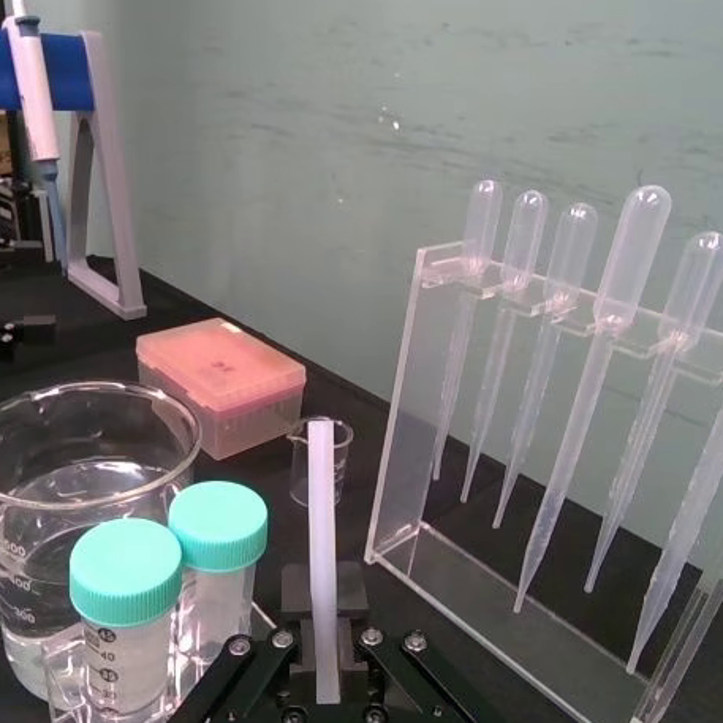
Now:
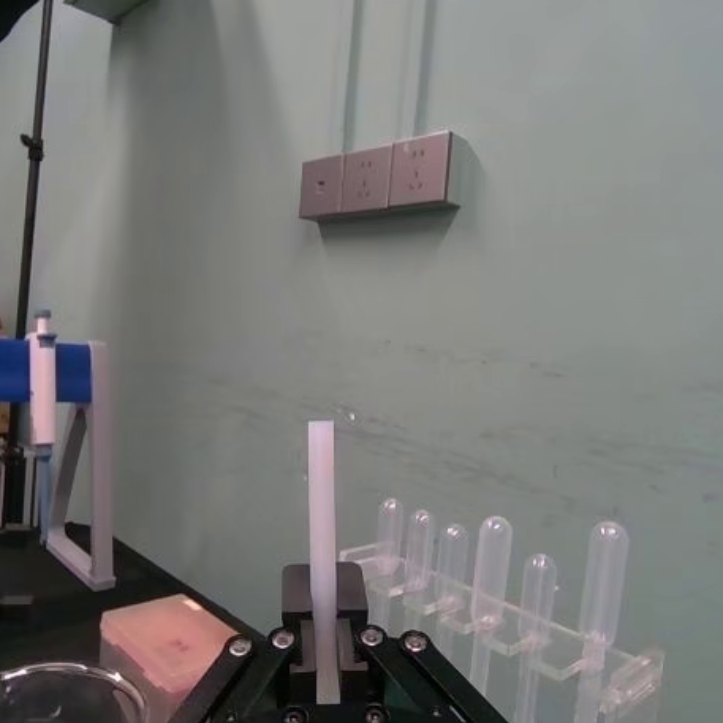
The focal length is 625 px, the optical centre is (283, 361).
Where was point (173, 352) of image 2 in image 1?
[183, 62]
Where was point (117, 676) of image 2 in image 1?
[160, 393]
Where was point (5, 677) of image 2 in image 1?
[36, 398]
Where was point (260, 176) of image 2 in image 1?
out of view
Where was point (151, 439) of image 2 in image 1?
[167, 168]
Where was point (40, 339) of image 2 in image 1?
[19, 25]
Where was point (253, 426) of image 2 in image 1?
[281, 145]
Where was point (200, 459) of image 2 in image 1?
[222, 187]
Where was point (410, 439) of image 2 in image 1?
[465, 148]
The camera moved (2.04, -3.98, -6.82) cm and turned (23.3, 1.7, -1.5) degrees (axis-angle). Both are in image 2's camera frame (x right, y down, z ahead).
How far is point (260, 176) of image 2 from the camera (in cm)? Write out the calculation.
Match in image 1: out of view, so can't triangulate
Depth ≈ 108.0 cm
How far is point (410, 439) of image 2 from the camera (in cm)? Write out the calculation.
Match in image 1: (465, 148)
Lens distortion: small
With the camera's turn undone = (465, 148) rotated by (-23.3, -1.7, 1.5) degrees = (438, 415)
Disparity in x = 438 − 410 = 28 px
Pixels from centre = 438 − 283 = 155 px
Depth = (focal length × move right − pixels from centre × move ahead) / disparity = (625 × 2.04 − 155 × (-6.82)) / 28 = (1275 − (-1057.1)) / 28 = 2332.1 / 28 = 83.3 cm
